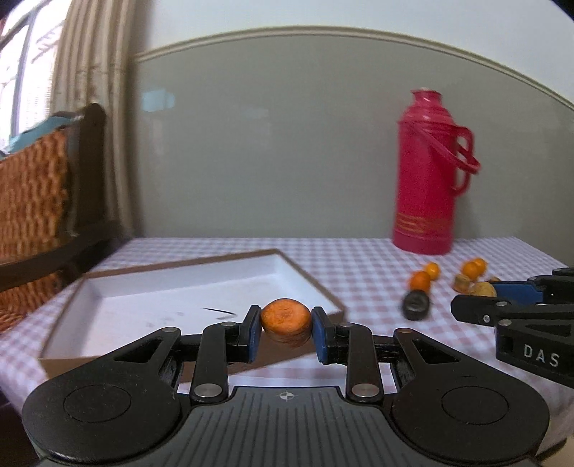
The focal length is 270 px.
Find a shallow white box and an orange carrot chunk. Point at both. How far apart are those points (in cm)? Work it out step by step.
Shallow white box: at (172, 295), depth ≈ 37.7 cm
Orange carrot chunk: at (286, 317), depth ≈ 14.0 cm
Offset in the image plane ≈ 17.7 cm
Depth offset = 37.7 − 14.0 = 23.7 cm
Distance = √(offset in the image plane² + depth offset²) = √(17.7² + 23.7²) = 29.6 cm
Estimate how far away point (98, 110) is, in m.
0.52
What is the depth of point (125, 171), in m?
0.63
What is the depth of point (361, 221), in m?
0.68
